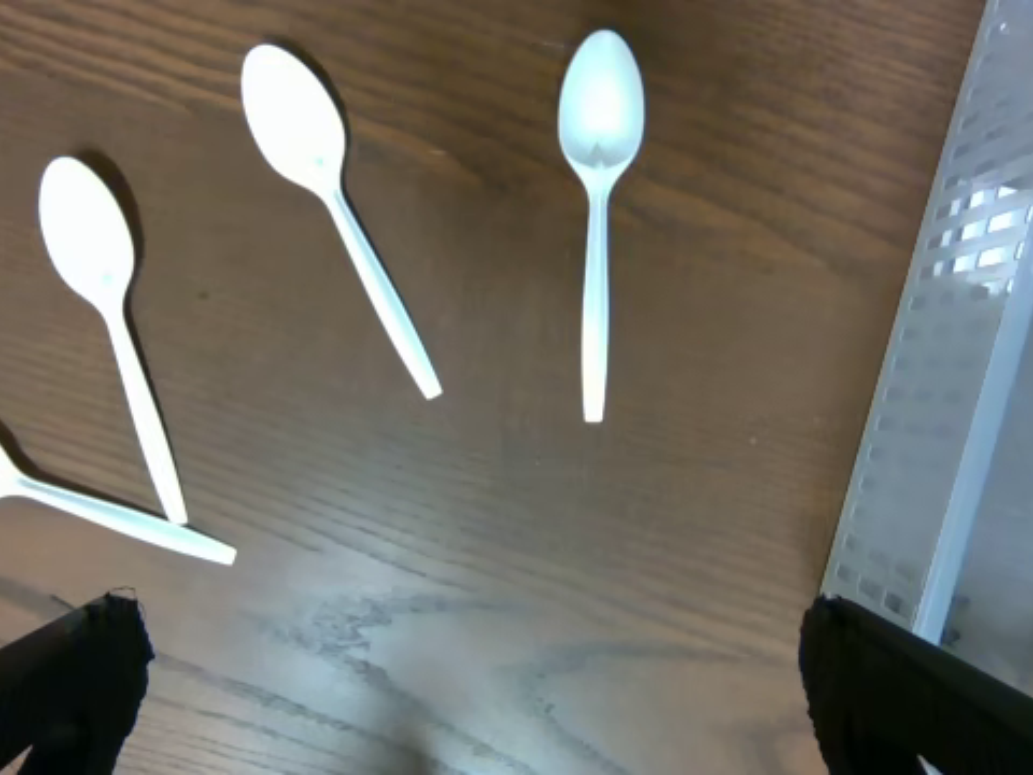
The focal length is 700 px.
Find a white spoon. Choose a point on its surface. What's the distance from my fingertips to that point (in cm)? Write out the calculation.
Where the fingertips would meet: pixel (459, 636), depth ≈ 9.5 cm
White spoon: pixel (89, 246), depth ≈ 30.8 cm
Ahead = object depth - fingertip depth = 30.8 - 9.5 = 21.3 cm
Right of the fingertips ≈ -16.6 cm
Down from the fingertips ≈ -9.7 cm
Straight-line distance = √(ahead² + right² + down²) = √(21.3² + (-16.6)² + (-9.7)²) = 28.7 cm
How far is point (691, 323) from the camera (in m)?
0.315
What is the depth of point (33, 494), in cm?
31.7
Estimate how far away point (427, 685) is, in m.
0.322
